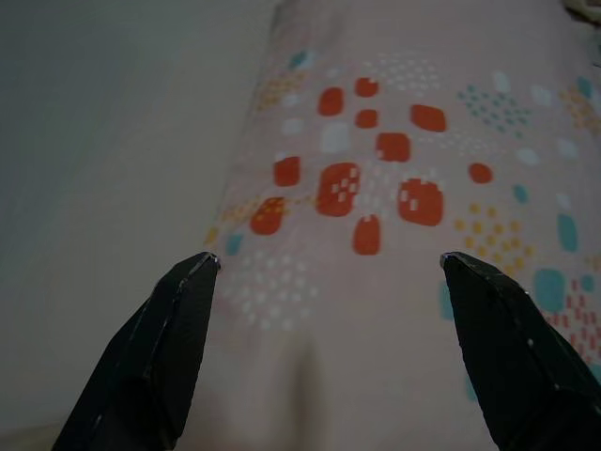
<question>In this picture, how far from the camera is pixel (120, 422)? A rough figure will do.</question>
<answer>6 cm</answer>
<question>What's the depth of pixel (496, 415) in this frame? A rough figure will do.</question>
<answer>8 cm</answer>
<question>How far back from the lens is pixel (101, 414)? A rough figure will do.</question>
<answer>6 cm</answer>
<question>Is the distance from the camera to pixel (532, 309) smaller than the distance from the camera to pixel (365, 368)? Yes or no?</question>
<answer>yes</answer>
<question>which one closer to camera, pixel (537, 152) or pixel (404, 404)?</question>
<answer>pixel (404, 404)</answer>
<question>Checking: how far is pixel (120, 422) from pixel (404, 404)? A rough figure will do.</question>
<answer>21 cm</answer>
